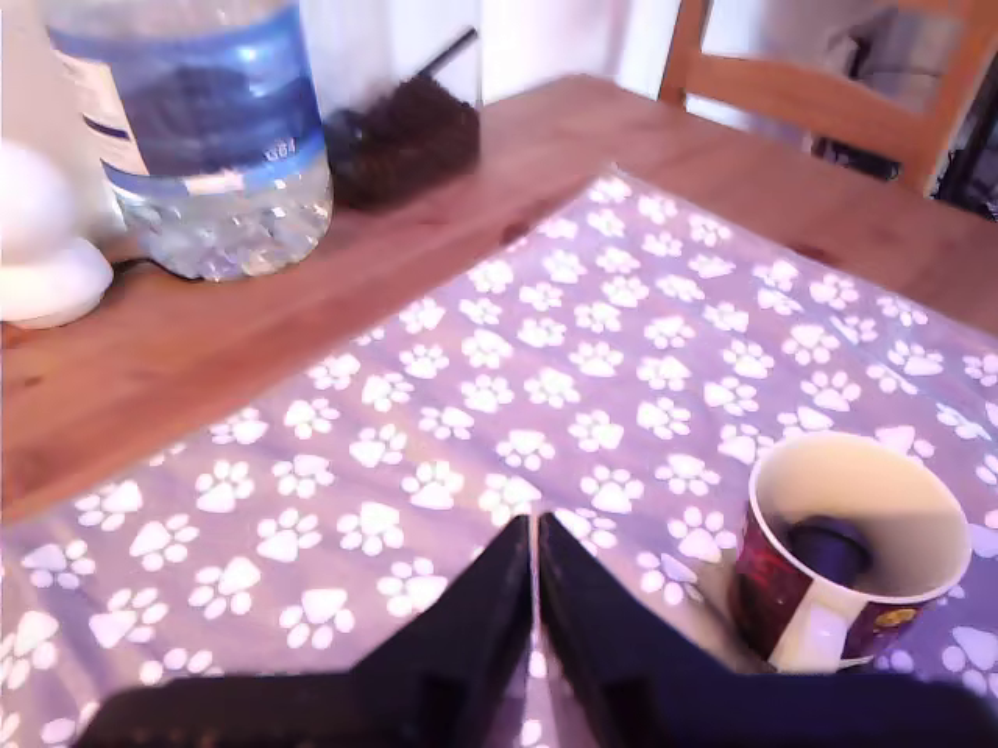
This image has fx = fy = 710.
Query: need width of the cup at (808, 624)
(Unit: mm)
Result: 102
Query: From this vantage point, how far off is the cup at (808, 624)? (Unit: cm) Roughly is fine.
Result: 26
